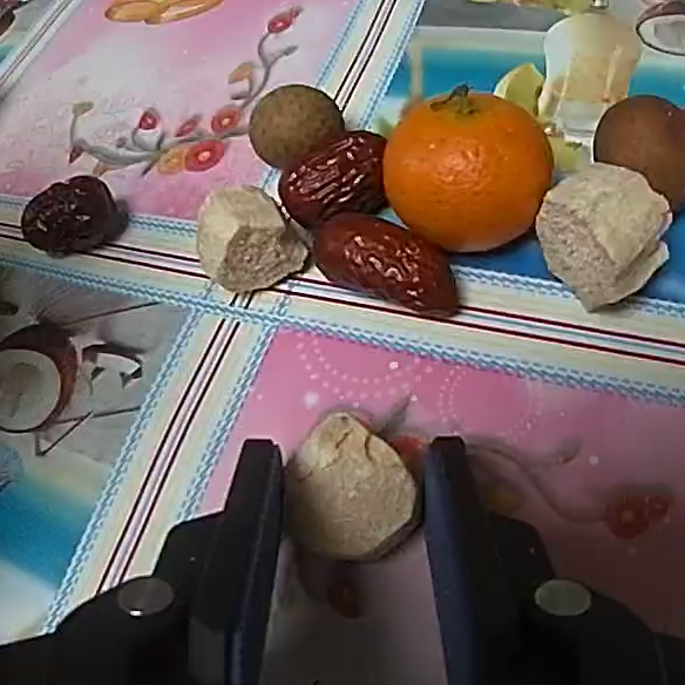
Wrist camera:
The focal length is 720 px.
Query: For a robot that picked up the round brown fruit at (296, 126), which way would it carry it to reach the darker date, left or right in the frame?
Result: left
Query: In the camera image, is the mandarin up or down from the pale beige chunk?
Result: up
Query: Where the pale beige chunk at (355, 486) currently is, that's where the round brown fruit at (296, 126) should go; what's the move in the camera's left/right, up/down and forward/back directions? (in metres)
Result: 0.013 to the right / 0.070 down / 0.050 back
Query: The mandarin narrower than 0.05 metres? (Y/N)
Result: Y
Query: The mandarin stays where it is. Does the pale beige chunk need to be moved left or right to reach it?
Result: right
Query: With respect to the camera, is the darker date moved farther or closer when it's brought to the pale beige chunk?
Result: closer
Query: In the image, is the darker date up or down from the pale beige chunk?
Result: up
